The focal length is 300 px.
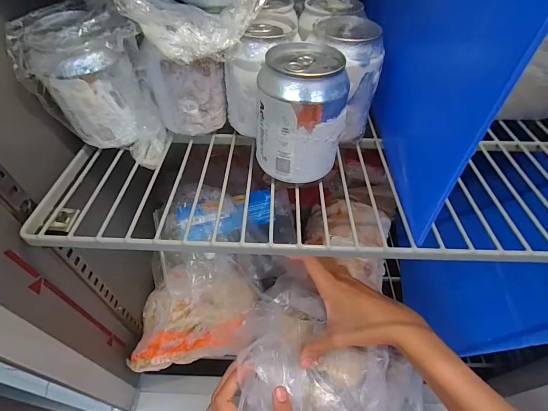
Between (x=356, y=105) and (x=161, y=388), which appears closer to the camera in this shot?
(x=356, y=105)

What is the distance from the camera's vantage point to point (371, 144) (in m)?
0.29

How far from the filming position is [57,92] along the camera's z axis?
0.22 meters

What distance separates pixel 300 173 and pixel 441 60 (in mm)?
143

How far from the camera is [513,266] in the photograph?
0.34 meters

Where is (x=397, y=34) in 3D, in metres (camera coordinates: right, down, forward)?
(0.105, -0.145, 0.253)

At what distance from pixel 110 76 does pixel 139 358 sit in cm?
32.7

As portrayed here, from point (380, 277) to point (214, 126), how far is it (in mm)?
332

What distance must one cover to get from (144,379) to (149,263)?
166 millimetres

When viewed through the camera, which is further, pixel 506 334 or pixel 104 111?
pixel 506 334

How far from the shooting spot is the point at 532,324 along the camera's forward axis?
309 millimetres

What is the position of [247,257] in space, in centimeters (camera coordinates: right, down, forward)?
(-3.6, 7.1, 40.9)

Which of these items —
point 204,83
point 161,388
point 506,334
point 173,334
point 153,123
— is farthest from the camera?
point 161,388

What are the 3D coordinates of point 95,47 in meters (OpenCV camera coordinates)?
(-0.126, -0.111, 0.210)

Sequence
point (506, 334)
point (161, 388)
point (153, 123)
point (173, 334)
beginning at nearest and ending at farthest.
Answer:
point (153, 123) < point (506, 334) < point (173, 334) < point (161, 388)

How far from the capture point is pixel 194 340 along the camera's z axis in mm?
379

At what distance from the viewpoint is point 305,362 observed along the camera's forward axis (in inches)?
13.65

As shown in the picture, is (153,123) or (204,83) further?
(153,123)

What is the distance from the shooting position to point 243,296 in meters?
0.42

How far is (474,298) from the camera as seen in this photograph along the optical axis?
364mm

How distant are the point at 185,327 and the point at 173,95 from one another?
294mm

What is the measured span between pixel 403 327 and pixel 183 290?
0.882 ft

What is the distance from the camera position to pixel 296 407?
1.089ft
